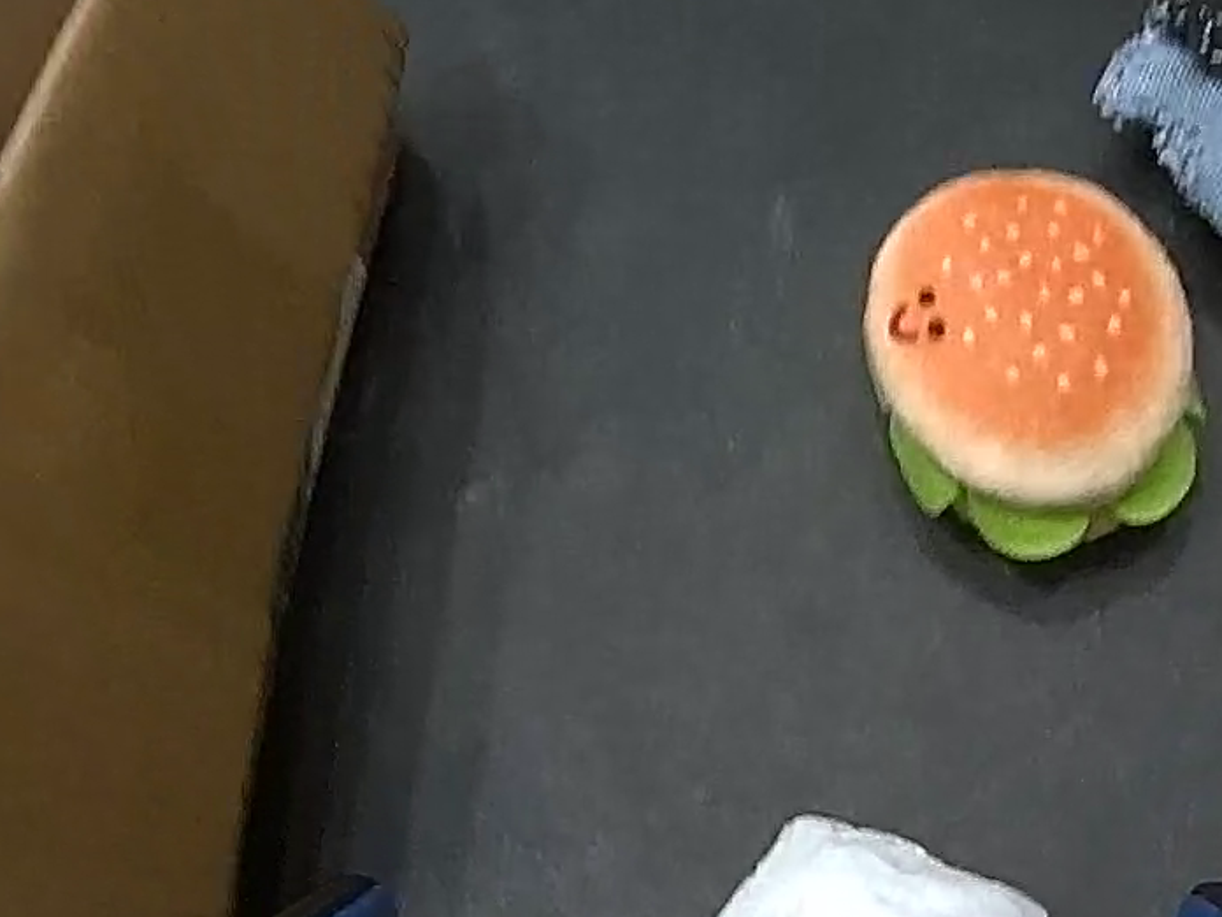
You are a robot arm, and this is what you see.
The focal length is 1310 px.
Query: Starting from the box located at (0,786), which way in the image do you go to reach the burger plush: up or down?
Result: up
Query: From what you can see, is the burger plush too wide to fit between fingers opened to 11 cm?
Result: nope
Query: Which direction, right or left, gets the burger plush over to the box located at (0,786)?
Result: left
